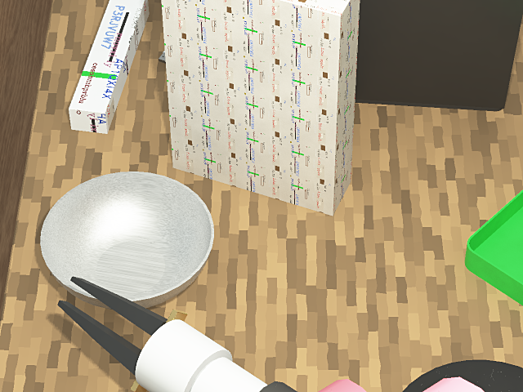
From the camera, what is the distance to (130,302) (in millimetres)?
1521

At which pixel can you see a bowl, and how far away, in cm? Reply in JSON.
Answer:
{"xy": [128, 237], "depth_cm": 173.6}

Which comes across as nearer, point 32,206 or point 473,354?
point 473,354

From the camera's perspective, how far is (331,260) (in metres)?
1.717

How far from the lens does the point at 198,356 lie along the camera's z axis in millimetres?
1448

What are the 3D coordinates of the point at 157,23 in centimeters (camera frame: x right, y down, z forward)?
(-13.1, -21.7, 198.5)

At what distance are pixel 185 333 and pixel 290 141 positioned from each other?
0.315 m

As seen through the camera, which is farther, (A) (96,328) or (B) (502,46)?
(B) (502,46)

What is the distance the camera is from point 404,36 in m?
1.753

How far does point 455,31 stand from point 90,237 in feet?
1.505

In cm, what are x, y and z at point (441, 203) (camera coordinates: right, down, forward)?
(20.2, 0.9, 177.3)

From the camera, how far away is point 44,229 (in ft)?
5.491

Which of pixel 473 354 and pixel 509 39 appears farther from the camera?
pixel 509 39

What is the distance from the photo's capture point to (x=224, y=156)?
5.784 feet

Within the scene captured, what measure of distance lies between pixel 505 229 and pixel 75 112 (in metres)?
0.510

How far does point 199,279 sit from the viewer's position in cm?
170.0

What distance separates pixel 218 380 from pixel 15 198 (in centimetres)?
141.6

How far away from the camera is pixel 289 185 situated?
5.753 ft
